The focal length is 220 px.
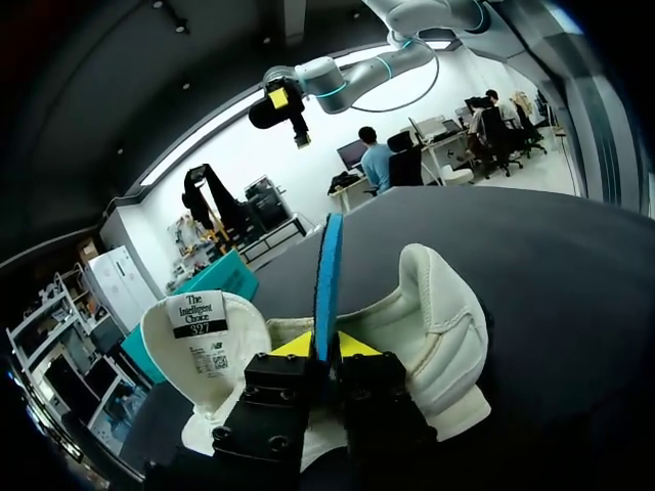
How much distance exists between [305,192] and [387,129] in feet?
5.352

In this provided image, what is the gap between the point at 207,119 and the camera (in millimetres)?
2251

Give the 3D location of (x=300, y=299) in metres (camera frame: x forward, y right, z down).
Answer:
(0.416, -0.050, 0.095)

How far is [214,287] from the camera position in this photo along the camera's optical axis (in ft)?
1.421

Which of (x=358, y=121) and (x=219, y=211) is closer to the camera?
(x=219, y=211)

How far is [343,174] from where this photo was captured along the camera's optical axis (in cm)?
268.7

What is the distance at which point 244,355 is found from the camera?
0.118m

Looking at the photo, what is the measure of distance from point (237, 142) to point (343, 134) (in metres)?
1.568

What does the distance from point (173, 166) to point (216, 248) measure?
1.665 metres

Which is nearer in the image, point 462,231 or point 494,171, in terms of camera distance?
point 462,231

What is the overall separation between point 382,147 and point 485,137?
5.593ft

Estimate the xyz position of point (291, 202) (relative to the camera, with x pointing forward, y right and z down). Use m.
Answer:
(2.995, -0.493, -0.692)

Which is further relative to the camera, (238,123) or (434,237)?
(238,123)

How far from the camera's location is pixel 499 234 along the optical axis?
23.6 cm

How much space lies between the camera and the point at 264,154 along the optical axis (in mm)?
2810

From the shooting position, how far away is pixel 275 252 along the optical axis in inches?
125.59

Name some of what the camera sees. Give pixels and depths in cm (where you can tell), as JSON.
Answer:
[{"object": "blue insole", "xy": [328, 268]}, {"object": "white shoe", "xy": [442, 325], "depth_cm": 8.1}]

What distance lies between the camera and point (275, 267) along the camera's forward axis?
0.745m
